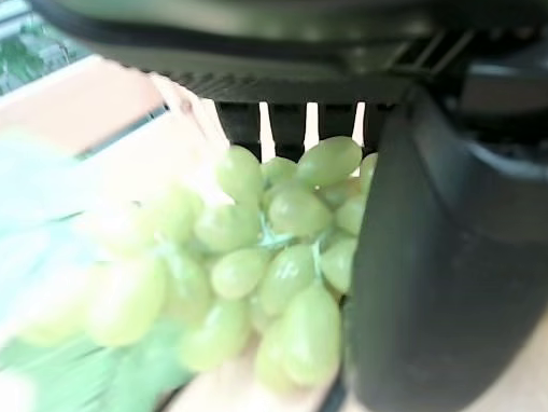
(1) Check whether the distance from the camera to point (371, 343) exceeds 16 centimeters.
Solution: No.
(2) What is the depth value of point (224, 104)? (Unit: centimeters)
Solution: 11.3 centimeters.
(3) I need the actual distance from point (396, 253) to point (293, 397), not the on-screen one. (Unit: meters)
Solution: 0.073 meters.
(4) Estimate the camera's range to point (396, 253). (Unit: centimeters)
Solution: 6.3 centimeters.
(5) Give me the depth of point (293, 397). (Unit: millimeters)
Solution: 108 millimeters.
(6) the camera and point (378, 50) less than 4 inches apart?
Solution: Yes.
